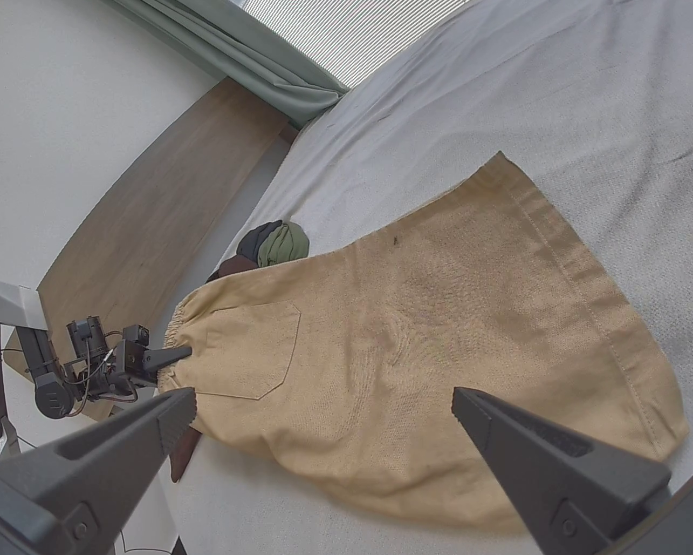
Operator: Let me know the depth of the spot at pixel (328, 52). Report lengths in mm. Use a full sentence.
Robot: The spot at pixel (328, 52) is at a depth of 981 mm.
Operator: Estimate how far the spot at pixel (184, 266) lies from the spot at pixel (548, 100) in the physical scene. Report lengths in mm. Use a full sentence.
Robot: As the crow flies, the spot at pixel (548, 100) to the spot at pixel (184, 266) is 1024 mm.
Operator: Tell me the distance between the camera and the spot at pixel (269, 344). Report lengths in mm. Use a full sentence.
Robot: From the lens, the spot at pixel (269, 344) is about 302 mm away.
